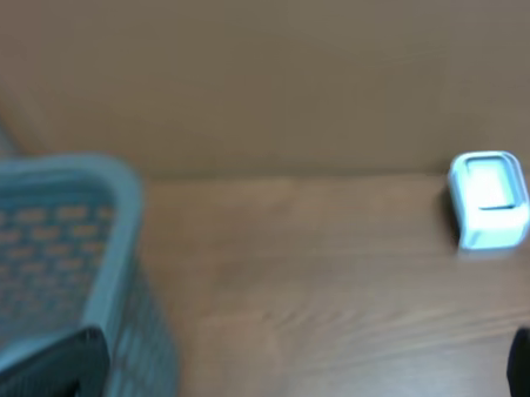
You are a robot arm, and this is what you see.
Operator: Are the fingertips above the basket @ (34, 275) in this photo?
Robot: No.
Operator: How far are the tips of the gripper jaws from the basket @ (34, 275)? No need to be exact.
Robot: About 399 millimeters straight-line.
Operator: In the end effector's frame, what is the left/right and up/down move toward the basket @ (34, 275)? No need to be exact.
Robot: Shift 273 millimeters to the left and 155 millimeters down.
